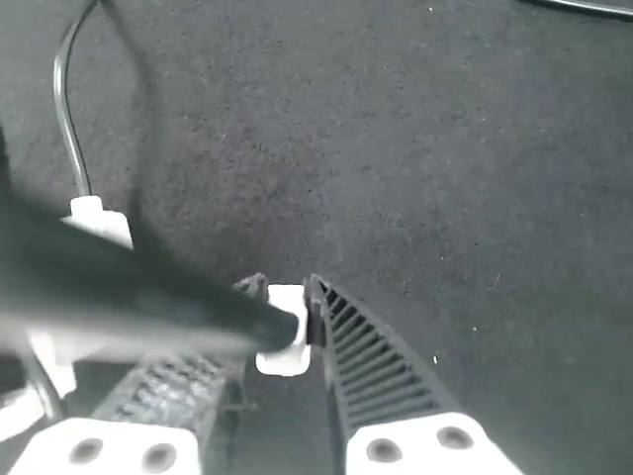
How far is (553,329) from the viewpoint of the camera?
0.159 meters

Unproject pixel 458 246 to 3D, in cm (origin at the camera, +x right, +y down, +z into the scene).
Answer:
(5.6, 0.6, 17.0)

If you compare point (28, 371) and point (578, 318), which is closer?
point (578, 318)

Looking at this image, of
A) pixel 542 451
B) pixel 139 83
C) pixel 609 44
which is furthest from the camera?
pixel 139 83

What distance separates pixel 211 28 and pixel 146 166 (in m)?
0.072

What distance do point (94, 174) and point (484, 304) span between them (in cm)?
17.5

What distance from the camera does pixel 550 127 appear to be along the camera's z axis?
17.4 cm

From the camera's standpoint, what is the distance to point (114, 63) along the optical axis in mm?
218

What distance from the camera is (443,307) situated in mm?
166

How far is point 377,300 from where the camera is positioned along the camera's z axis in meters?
0.171

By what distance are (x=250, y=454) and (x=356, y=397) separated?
0.099 m

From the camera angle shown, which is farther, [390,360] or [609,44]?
[609,44]

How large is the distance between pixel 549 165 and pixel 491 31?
0.062 meters

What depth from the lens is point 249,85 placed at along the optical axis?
0.662 ft

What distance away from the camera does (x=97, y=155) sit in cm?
20.8

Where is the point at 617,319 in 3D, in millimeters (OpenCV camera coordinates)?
(106, 31, 156)

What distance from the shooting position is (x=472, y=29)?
0.189m

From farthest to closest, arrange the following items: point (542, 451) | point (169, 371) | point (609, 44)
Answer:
point (609, 44), point (542, 451), point (169, 371)

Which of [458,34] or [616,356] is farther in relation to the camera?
[458,34]

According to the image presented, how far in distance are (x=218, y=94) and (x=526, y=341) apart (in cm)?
16.2

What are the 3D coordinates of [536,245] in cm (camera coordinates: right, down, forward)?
(8.3, 0.6, 16.6)

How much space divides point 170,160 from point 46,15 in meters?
0.115

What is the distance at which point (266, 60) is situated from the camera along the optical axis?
0.666 feet
